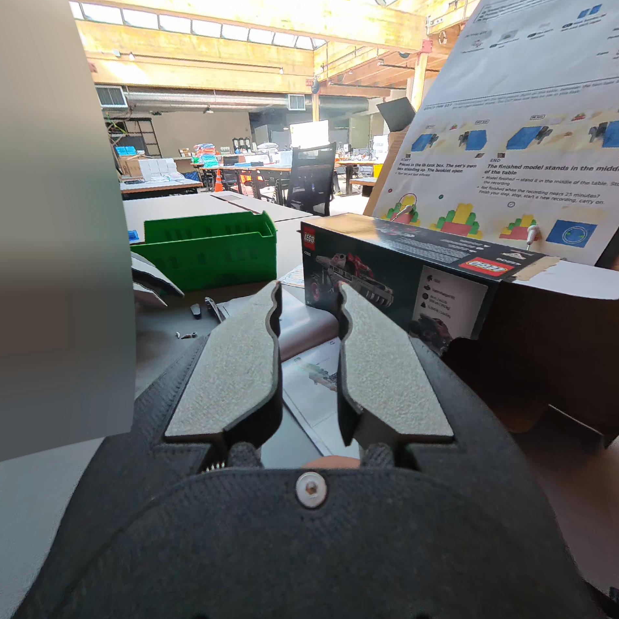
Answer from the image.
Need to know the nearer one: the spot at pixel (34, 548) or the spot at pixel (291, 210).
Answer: The spot at pixel (34, 548).
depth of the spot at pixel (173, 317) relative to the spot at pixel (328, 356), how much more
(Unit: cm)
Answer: 10.8 centimeters.
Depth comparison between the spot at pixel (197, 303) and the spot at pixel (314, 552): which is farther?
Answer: The spot at pixel (197, 303).
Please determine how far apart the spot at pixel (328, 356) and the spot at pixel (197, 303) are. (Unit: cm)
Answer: 26.2 centimeters.
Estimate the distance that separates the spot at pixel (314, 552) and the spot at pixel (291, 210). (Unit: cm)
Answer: 124.2 centimeters.
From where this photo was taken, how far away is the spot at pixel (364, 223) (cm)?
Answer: 34.8 centimeters.
